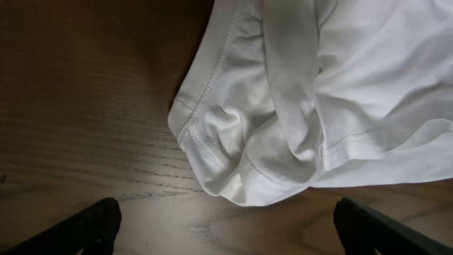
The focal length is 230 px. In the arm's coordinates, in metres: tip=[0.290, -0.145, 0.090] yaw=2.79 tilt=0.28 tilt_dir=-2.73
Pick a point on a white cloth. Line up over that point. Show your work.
White cloth: at (312, 107)
Spot straight below the gripper: (202, 137)
Gap right in the image ~ 0.085 m
Gap up in the image ~ 0.026 m
Image right, in the arm's axes = (cos(yaw), sin(yaw)) = (cos(2.79), sin(2.79)) = (-0.939, 0.344)
Image up, in the arm's axes = (-sin(yaw), cos(yaw)) = (-0.344, -0.939)
Move = gap right * image right + gap up * image up = 0.085 * (-0.939, 0.344) + 0.026 * (-0.344, -0.939) = (-0.089, 0.005) m
New position = tip + move = (0.290, -0.145) + (-0.089, 0.005) = (0.201, -0.140) m
Distance to move = sqrt((-0.089)**2 + 0.005**2) = 0.089 m
Lined up before moving (within 0.02 m)? 0.089 >= 0.02, so no
